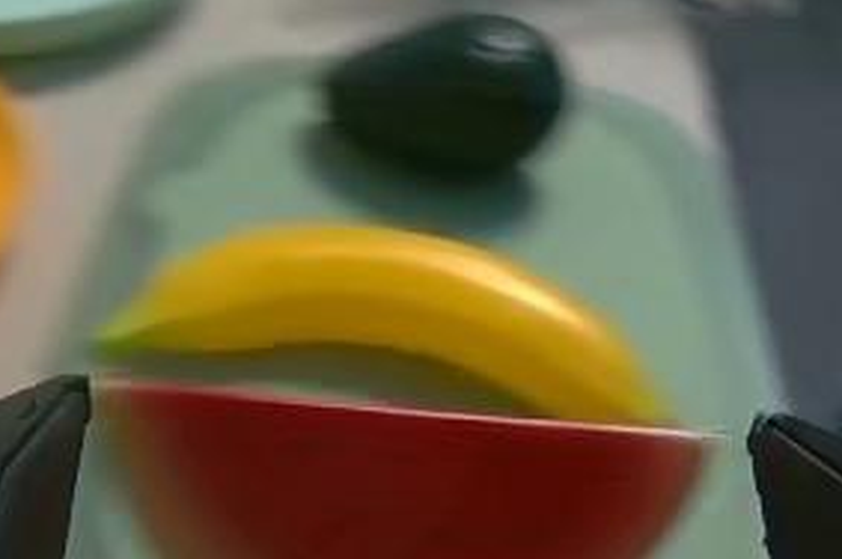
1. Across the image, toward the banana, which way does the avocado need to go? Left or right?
Left
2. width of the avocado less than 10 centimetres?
Yes
